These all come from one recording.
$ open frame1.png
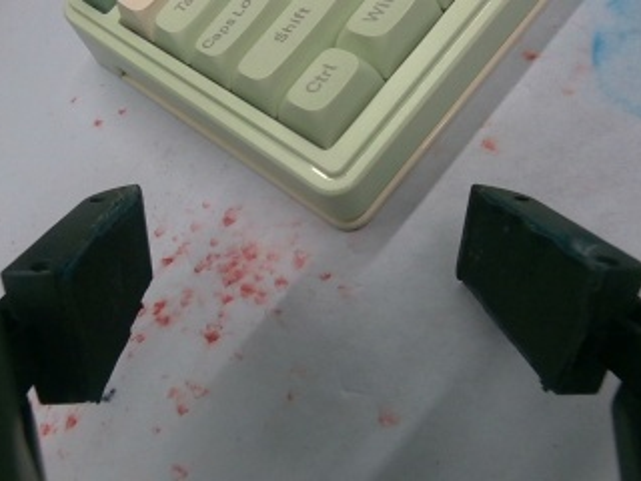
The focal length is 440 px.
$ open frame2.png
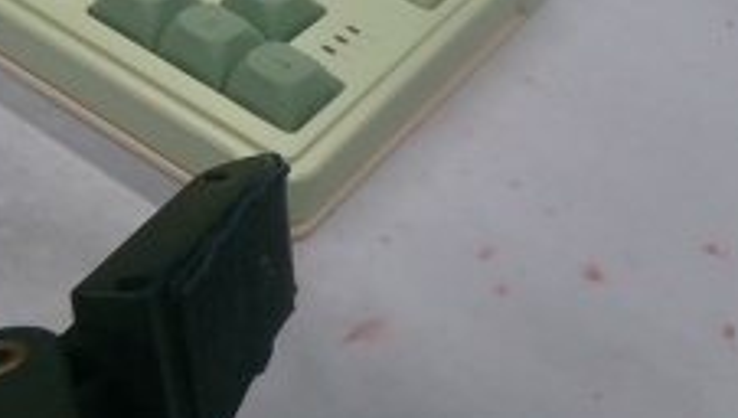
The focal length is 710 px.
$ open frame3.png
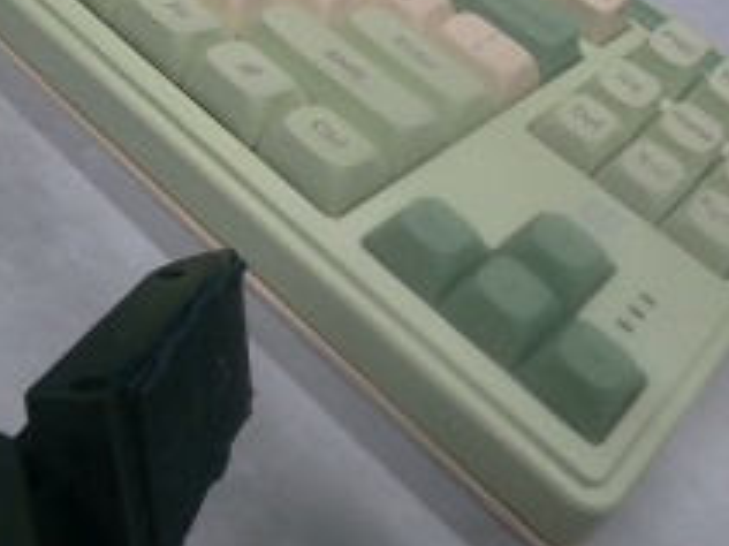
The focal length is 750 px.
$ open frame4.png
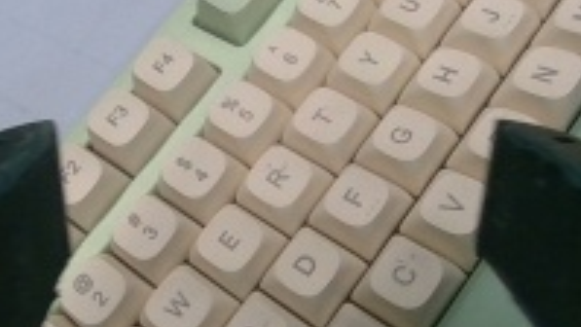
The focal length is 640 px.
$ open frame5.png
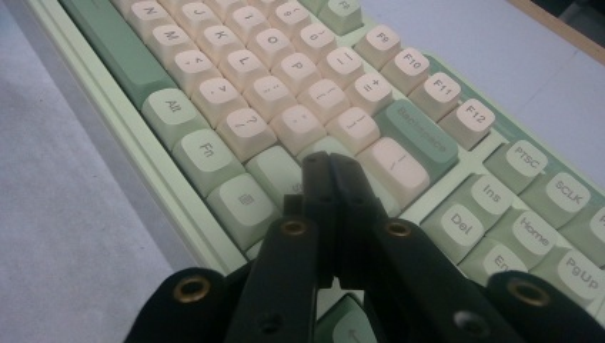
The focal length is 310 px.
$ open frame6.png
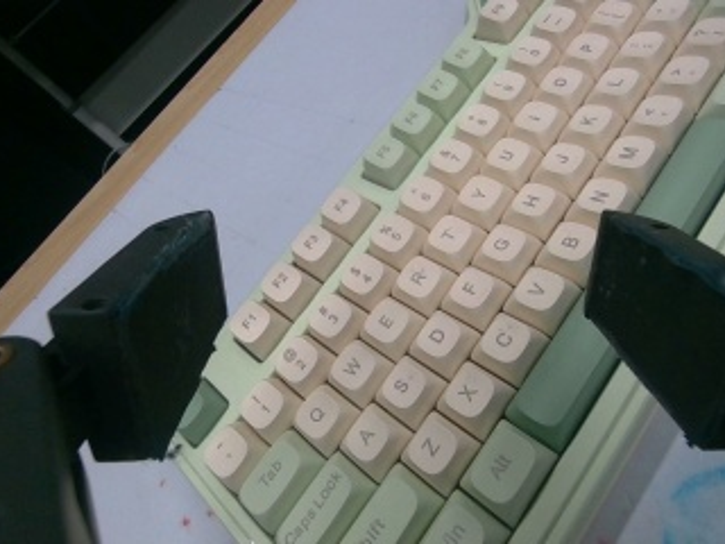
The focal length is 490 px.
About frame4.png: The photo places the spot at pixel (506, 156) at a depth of eleven centimetres.
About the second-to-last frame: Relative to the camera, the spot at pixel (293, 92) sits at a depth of thirteen centimetres.
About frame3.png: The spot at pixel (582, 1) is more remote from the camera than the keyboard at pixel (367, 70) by three centimetres.
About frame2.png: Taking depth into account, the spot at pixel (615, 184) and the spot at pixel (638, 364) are six centimetres apart.
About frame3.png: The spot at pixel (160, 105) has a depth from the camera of sixteen centimetres.
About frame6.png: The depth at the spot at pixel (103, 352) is seven centimetres.
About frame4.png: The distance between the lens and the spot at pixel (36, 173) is ten centimetres.
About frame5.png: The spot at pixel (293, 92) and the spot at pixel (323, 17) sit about six centimetres from each other.
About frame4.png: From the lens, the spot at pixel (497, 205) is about twelve centimetres away.
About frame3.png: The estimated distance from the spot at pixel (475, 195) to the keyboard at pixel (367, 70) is four centimetres.
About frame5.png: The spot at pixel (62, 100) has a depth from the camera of fourteen centimetres.
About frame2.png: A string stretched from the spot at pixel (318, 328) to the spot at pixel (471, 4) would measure ten centimetres.
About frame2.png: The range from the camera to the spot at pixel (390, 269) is sixteen centimetres.
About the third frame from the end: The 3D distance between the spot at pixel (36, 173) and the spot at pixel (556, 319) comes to eight centimetres.
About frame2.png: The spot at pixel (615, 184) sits nineteen centimetres from the camera.
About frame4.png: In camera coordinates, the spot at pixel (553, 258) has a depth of ten centimetres.
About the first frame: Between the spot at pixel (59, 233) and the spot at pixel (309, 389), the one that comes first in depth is the spot at pixel (59, 233).
